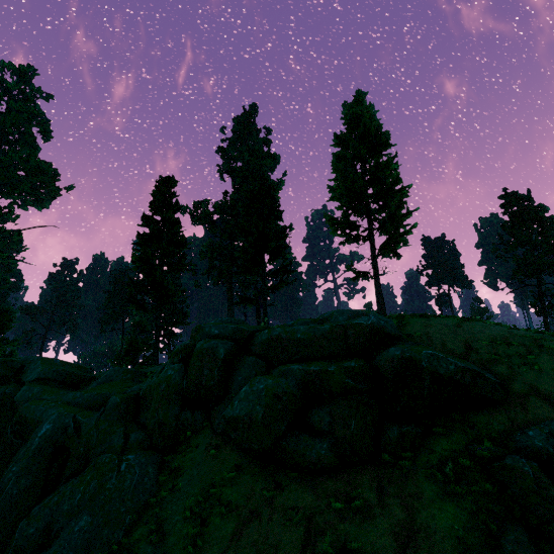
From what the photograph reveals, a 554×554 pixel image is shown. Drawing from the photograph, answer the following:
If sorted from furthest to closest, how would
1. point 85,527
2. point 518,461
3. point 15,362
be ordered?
point 15,362, point 85,527, point 518,461

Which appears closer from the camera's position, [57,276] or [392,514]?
[392,514]

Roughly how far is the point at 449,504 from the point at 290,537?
374 cm

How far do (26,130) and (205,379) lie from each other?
200 ft

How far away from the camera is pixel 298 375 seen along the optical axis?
10.2m

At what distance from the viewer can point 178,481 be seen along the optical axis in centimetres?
1085

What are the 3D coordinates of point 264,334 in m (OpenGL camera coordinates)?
(-0.55, -2.42, -13.65)

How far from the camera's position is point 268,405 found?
31.5 ft

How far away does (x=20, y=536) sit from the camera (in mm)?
10594

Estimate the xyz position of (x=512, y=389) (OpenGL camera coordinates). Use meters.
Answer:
(6.56, -3.16, -9.17)

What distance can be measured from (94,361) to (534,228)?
83.6 meters

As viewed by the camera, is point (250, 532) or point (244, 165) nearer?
point (250, 532)

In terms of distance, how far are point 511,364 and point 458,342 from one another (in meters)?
1.58

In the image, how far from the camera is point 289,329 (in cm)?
1290

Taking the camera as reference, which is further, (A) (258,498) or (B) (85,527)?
(B) (85,527)

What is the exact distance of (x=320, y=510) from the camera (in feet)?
26.2

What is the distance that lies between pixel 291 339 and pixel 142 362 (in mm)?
26964

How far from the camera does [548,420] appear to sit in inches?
328

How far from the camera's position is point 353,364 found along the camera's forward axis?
9332 millimetres

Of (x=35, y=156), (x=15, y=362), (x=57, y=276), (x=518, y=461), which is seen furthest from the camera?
(x=57, y=276)

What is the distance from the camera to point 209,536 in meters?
8.77

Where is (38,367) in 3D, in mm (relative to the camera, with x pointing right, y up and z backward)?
(-14895, -5668, -19926)

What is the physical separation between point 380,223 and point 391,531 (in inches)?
572
